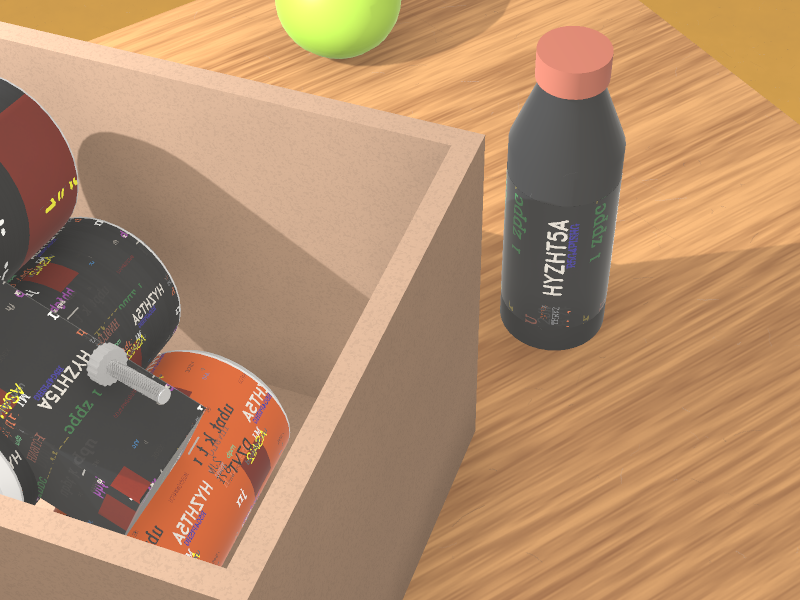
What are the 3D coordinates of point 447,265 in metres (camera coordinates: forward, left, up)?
(0.503, -0.016, 0.012)

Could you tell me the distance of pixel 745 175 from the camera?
0.739m

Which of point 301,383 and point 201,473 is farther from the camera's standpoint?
point 301,383

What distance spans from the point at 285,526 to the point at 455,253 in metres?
0.145

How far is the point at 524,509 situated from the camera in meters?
0.604

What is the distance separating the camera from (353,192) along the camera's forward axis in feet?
1.767

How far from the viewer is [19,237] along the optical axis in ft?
1.687

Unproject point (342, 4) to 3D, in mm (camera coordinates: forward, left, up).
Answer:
(763, 30, 156)

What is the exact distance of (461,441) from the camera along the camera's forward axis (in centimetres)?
60.9

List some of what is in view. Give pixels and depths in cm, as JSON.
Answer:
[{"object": "bottle", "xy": [562, 194], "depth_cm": 59.1}]

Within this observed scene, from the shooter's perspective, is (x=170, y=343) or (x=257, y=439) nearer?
(x=257, y=439)

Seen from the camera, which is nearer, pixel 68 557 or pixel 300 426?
pixel 68 557

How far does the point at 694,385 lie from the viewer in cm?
64.7

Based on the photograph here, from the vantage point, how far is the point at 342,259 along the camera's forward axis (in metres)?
0.568

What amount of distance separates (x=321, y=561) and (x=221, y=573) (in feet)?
0.200

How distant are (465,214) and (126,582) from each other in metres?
0.184

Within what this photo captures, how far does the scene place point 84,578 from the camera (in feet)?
1.328

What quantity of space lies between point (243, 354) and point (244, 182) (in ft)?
0.353
